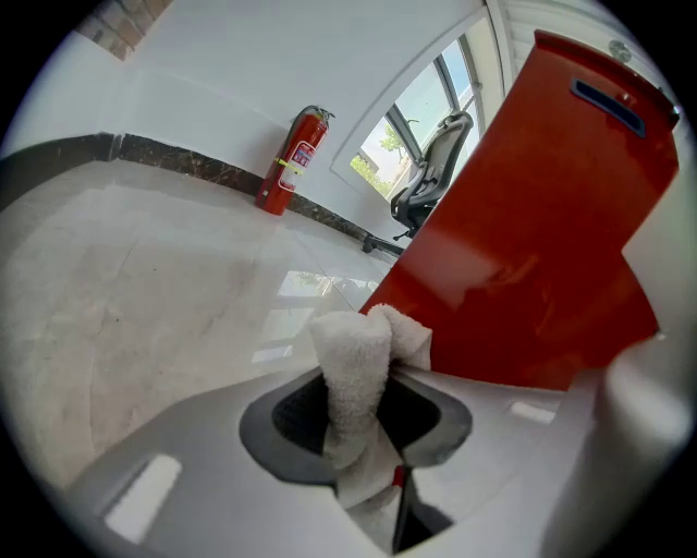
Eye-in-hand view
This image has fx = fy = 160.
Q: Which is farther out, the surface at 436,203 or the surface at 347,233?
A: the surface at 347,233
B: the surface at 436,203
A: A
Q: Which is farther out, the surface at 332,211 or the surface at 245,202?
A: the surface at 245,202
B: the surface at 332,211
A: B
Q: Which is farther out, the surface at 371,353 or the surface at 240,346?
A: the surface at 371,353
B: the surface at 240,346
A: B
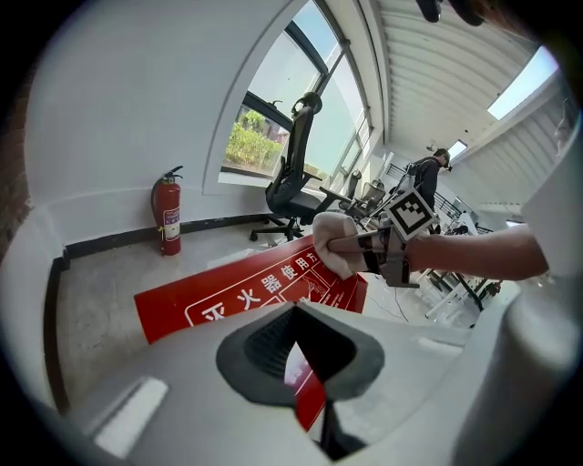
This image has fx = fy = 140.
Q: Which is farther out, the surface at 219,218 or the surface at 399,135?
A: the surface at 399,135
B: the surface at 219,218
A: A
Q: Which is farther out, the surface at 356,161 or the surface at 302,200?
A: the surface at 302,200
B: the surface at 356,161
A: B
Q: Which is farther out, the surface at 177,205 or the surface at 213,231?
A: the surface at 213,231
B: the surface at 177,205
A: A
